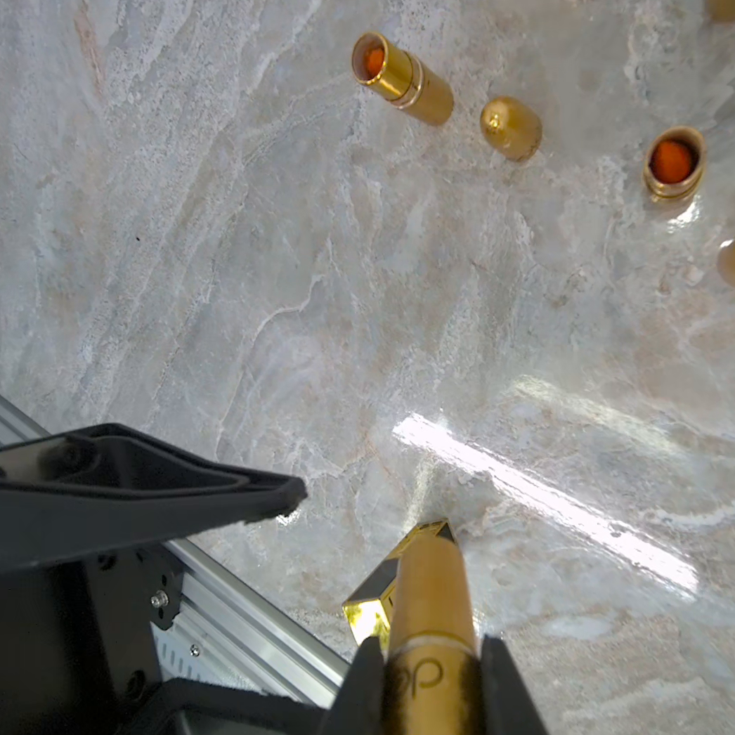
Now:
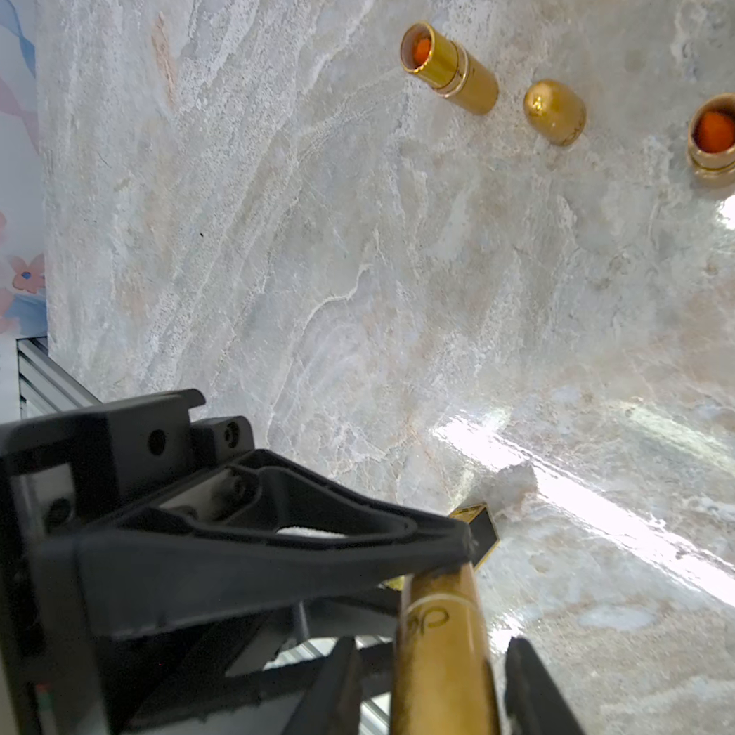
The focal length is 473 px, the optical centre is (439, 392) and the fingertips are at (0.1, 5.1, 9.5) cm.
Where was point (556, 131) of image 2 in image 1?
[512, 148]
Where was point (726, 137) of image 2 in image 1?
[681, 169]
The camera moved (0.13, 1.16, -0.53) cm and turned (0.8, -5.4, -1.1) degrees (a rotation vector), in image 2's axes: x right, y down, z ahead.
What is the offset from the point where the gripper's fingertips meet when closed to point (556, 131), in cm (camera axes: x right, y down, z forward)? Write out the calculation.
Match in image 1: (512, 148)
Lens distortion: small
Corrected for the turn = (512, 148) rotated by (-0.8, 5.4, 1.1) degrees = (562, 153)
Shift in y = 153 - 131 = 22 px
Pixels from centre = 153 - 392 = -239 px
Depth = (focal length * move down - pixels from centre * move ahead) / shift = (473 * 1.16 - (-239) * (-0.53)) / 22 = (548.68 - 126.67) / 22 = 422.01 / 22 = 19.2 cm
Right of the camera: about 4.8 cm
Down from the camera: about -9.9 cm
From the fingertips = (right, down, depth) - fingertips = (4.8, -9.9, 19.2) - (0.1, 5.1, 9.5) = (4.7, -15.0, 9.7) cm
Between the fingers? no
